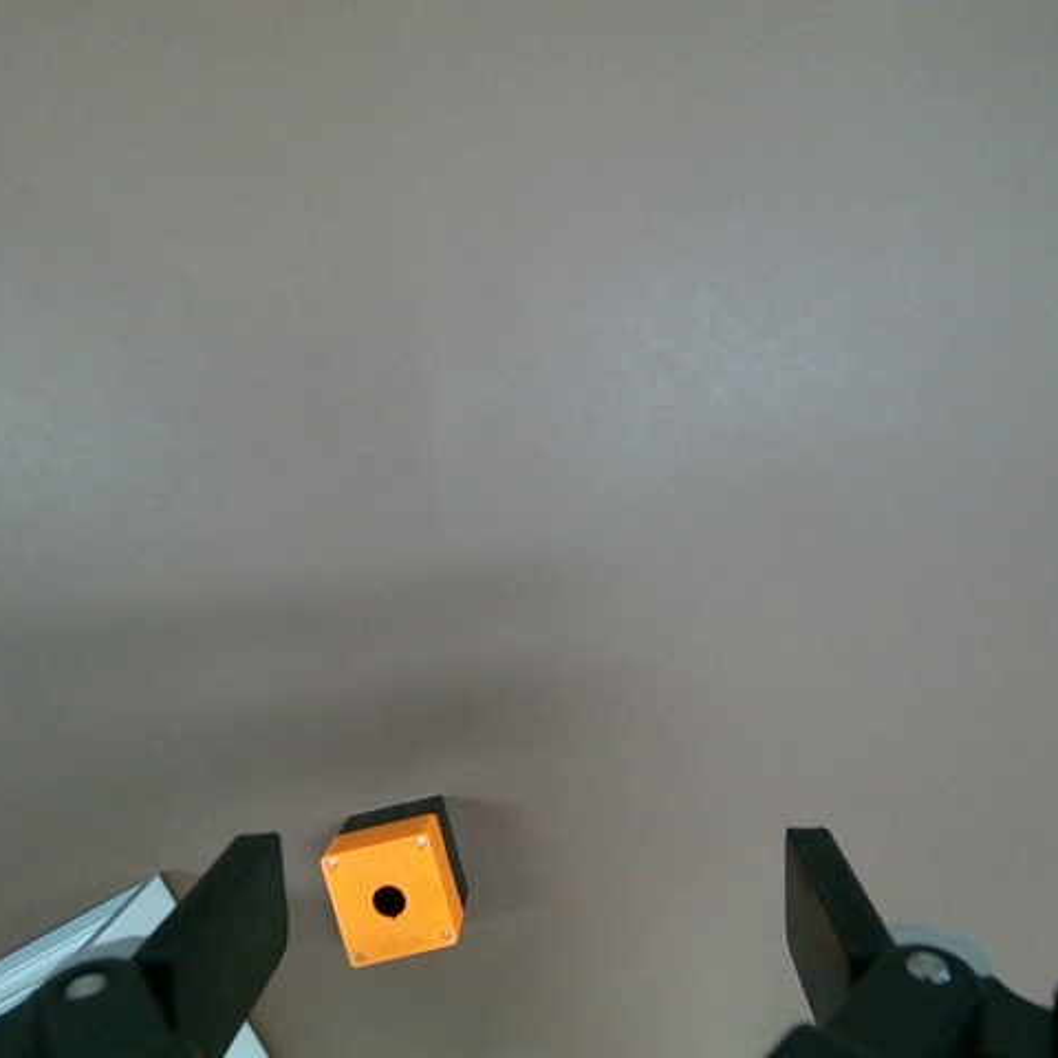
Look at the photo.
How wide should I open the fingers to get around the orange box at (393, 871)?
Options: 0.872 m | 0.187 m | 0.404 m | 0.087 m
Answer:
0.087 m
the depth at the orange box at (393, 871)?
Options: 0.546 m | 0.354 m
Answer:
0.546 m
